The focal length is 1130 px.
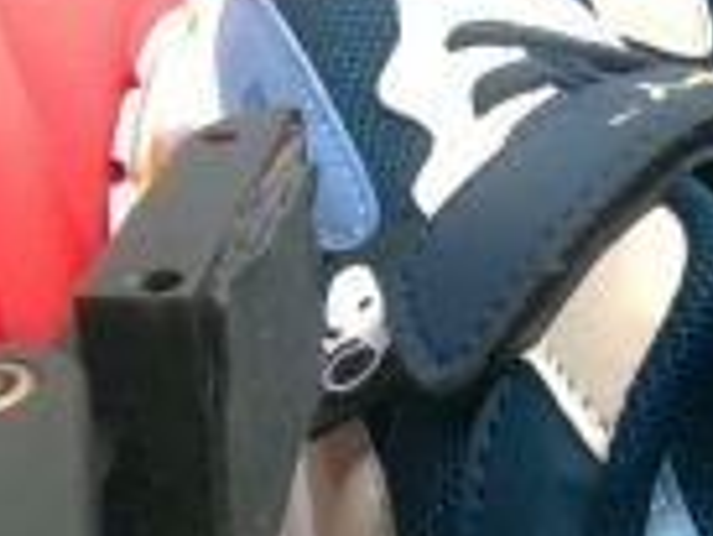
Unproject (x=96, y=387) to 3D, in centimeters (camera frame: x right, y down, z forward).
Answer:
(-1.7, 0.8, 8.0)

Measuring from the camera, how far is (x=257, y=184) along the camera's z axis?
0.093 m

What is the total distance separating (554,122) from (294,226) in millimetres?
38

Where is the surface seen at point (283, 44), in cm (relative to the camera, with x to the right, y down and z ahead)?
(-1.0, -3.4, 17.2)

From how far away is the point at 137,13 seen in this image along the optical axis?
21.6cm

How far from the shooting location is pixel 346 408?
135 mm

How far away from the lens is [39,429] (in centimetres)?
7.2

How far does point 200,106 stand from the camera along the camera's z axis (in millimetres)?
182

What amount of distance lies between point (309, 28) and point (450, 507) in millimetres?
82

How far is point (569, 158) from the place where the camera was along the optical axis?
0.397 ft

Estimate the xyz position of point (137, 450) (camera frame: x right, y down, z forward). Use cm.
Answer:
(-1.5, 1.3, 8.2)

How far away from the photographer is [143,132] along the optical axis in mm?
192

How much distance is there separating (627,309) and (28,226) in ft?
0.337

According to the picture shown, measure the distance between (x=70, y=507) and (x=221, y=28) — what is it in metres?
0.133

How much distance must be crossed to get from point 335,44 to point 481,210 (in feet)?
0.173

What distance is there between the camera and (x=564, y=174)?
122 mm

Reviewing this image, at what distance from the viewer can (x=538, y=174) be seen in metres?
0.125
